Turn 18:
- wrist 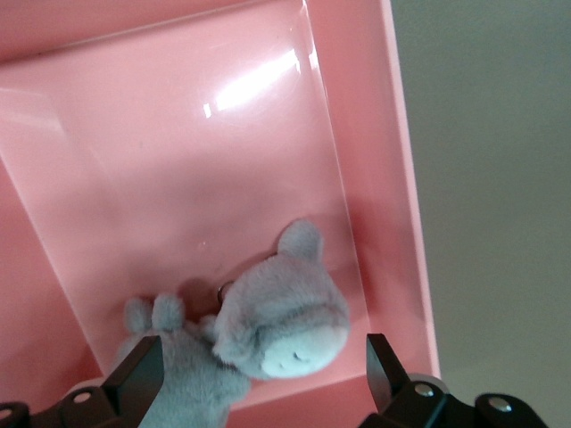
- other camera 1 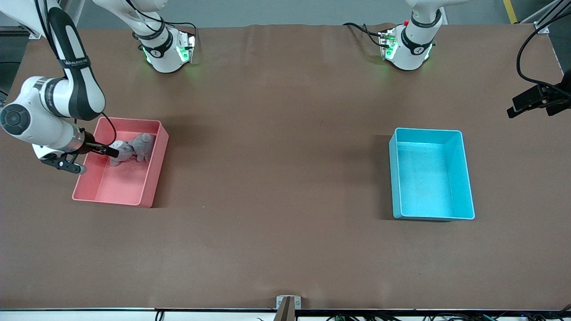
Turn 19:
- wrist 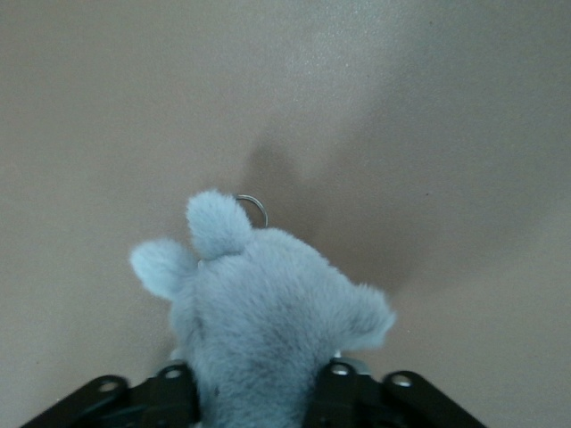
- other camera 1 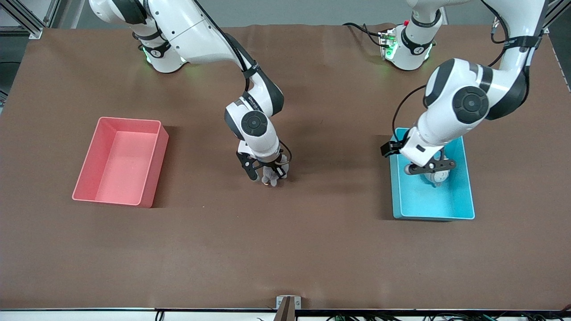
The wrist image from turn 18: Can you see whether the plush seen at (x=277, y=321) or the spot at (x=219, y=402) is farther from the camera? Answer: The spot at (x=219, y=402)
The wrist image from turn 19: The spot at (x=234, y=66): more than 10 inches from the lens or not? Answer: Nope
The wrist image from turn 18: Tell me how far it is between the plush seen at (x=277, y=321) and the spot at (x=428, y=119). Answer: 6.8 inches
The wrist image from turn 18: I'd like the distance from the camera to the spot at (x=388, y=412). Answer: 3.6 inches
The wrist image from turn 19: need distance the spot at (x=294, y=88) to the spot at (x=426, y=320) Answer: 5.0 inches
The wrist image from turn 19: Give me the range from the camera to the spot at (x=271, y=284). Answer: 4.8 inches
